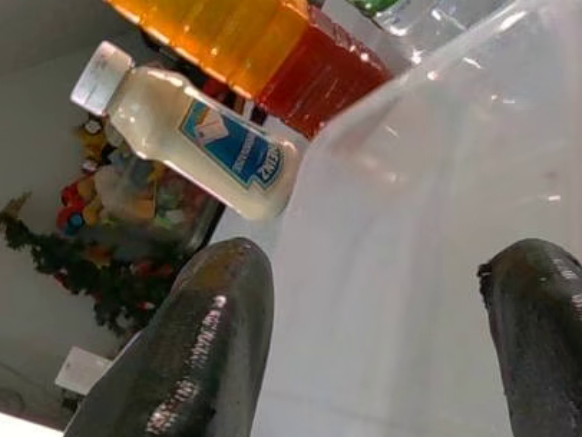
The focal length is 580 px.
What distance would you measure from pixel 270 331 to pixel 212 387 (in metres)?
0.04

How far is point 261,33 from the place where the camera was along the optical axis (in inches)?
11.50

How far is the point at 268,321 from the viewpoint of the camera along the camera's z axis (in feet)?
0.31

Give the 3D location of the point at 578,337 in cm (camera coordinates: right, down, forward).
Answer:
(3.4, 1.4, 6.5)

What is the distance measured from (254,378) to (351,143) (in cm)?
21.6

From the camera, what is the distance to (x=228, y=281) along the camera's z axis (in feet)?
0.26

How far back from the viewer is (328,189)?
0.980 ft

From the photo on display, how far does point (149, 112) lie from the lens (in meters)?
0.35

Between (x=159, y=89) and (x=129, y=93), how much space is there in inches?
0.68

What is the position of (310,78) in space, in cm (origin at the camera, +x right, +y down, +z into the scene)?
(1.0, -7.3, 30.3)

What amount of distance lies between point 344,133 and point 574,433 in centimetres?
23.5

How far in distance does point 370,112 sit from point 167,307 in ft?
0.68

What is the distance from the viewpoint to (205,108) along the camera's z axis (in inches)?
14.37

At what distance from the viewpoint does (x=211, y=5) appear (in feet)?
0.93

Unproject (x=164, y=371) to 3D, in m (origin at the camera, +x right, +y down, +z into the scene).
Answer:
(-0.014, 0.017, 0.062)

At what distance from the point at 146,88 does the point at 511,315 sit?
299 millimetres

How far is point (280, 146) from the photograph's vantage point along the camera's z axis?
1.267 ft

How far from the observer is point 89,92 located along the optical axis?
1.121ft
